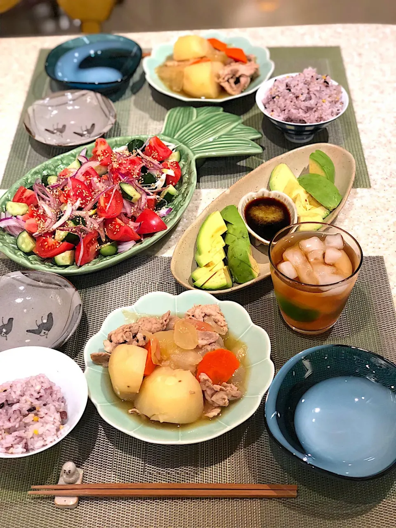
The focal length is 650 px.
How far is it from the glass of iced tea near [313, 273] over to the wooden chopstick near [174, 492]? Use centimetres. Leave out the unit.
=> 22.1
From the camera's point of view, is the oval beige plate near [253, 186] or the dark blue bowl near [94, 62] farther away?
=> dark blue bowl
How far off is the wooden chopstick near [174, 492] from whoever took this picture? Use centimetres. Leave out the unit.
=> 53.9
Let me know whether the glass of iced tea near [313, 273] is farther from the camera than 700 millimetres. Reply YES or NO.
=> NO.
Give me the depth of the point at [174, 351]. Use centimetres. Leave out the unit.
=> 57.5
